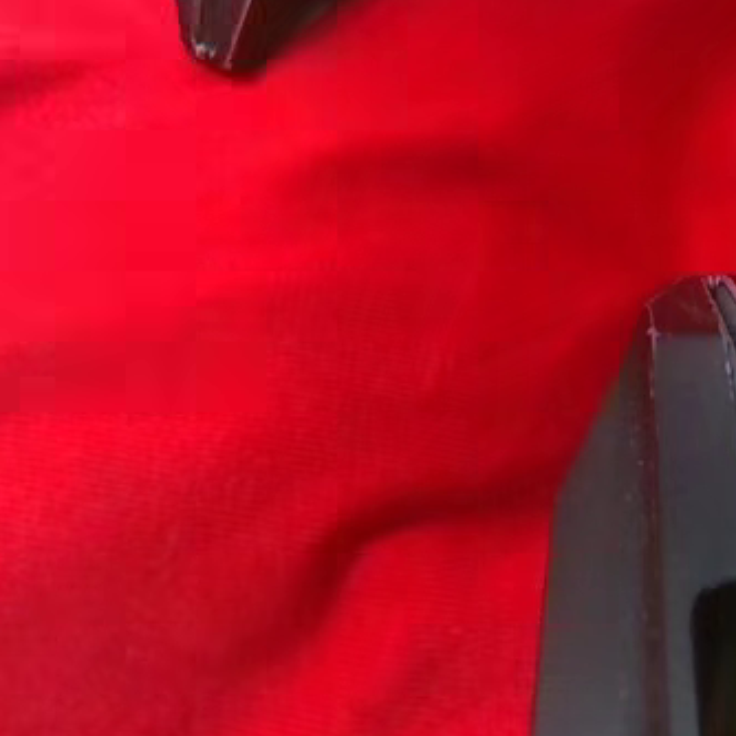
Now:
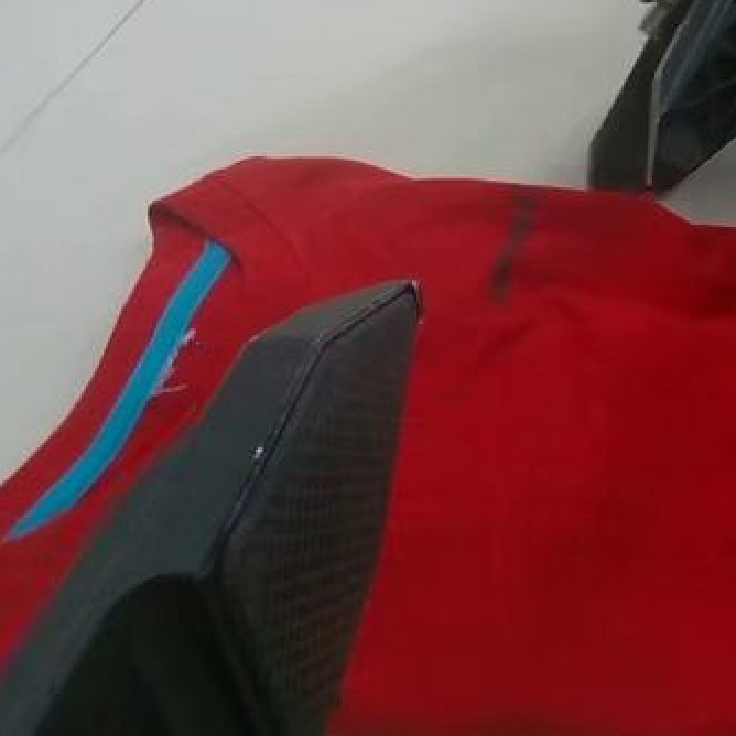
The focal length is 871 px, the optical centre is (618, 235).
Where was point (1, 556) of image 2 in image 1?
out of view
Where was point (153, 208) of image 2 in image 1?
out of view
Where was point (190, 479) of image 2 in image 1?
on the gripper
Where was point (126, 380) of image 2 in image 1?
out of view
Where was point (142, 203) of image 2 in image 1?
out of view
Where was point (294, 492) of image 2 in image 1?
on the gripper
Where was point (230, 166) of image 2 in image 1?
out of view
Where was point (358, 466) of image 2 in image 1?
on the gripper
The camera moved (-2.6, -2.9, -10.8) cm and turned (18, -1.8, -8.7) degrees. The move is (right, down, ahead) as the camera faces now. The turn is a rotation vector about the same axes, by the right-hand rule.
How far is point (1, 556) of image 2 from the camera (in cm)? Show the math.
Match in image 1: out of view, so can't triangulate
Depth ~ 21.0 cm
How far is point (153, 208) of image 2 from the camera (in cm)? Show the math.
Match in image 1: out of view, so can't triangulate
Depth ~ 30.3 cm
